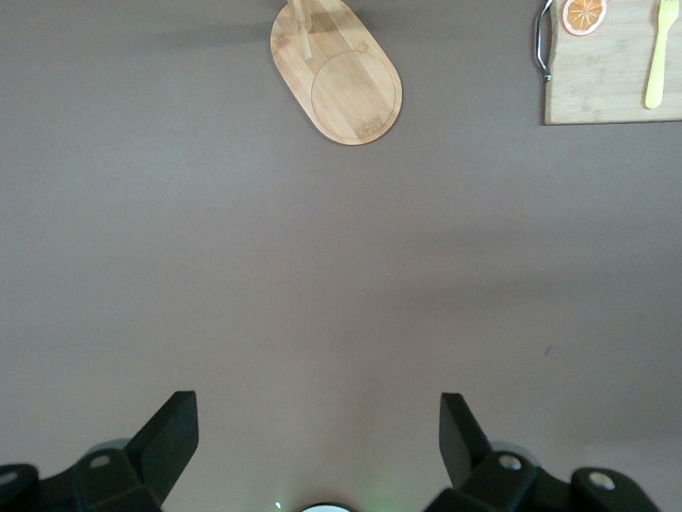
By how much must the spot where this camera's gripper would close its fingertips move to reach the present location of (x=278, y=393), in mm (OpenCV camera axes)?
(-96, 153, 505)

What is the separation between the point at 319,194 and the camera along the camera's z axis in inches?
24.25

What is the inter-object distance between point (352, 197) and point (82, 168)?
1.314ft

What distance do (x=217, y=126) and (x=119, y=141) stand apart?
146 mm

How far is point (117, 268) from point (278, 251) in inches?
9.82

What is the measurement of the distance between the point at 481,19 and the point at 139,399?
2.554ft

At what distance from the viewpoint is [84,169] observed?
1.983ft

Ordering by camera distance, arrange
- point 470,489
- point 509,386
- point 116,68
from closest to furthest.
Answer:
point 470,489 < point 116,68 < point 509,386

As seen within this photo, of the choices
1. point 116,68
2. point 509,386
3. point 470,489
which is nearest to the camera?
point 470,489

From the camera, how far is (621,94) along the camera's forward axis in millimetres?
583

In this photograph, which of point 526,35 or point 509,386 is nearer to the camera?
point 526,35

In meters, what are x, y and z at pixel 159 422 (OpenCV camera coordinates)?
(-0.057, 0.050, 0.127)

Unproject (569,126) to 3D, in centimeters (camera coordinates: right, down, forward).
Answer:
(33.2, -19.8, 60.5)

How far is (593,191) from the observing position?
622 millimetres

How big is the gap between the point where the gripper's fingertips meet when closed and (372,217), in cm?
47.9

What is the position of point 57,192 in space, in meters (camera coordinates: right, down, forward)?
(-0.428, -0.101, 0.609)

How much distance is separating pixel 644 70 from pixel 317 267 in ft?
1.784

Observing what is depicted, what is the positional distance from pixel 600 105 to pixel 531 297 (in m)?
0.295

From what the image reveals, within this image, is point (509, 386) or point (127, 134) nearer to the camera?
point (127, 134)

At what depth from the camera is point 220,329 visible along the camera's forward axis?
649 mm

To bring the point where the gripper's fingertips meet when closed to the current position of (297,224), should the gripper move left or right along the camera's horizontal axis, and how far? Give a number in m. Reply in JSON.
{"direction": "left", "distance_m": 0.060}

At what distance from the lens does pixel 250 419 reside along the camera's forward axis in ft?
2.220

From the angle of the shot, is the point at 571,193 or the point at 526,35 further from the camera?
the point at 571,193

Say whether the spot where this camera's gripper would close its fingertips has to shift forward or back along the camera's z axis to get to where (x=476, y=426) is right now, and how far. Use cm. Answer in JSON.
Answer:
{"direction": "back", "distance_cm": 4.1}

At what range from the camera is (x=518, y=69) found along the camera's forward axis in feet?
1.937

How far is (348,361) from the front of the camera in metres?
0.661

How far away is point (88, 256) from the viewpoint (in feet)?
2.055
